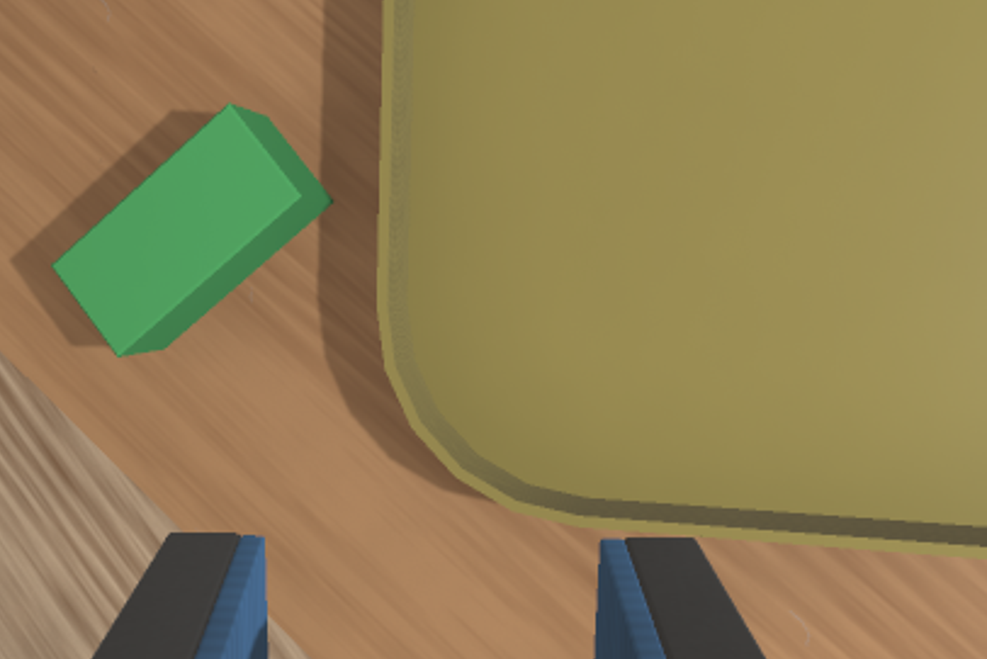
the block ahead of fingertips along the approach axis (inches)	8.3
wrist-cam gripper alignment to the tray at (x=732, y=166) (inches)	right by 3.3; up by 0.7
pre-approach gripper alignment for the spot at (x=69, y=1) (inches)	left by 4.8; up by 2.5
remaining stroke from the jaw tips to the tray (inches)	8.2
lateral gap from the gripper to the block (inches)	left by 2.8
